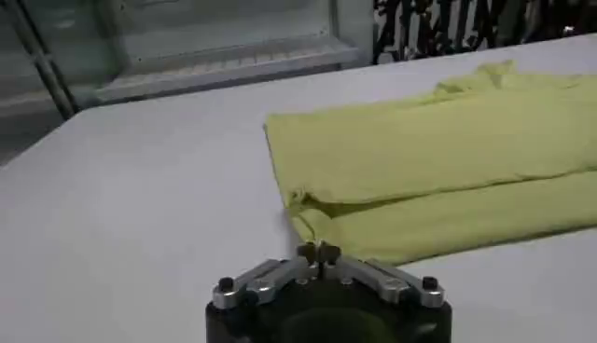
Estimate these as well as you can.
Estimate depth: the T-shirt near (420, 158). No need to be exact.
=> 32 centimeters or so.
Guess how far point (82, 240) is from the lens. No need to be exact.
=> Depth: 27 centimeters.
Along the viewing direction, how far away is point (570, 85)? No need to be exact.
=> 43 centimeters or so.
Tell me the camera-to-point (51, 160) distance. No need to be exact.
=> Close to 43 centimeters.
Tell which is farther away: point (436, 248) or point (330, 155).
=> It's point (330, 155).
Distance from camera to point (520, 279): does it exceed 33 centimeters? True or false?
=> False
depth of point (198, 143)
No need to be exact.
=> Estimated at 42 centimeters.
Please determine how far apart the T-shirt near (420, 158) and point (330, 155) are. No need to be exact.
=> The distance is about 9 centimeters.
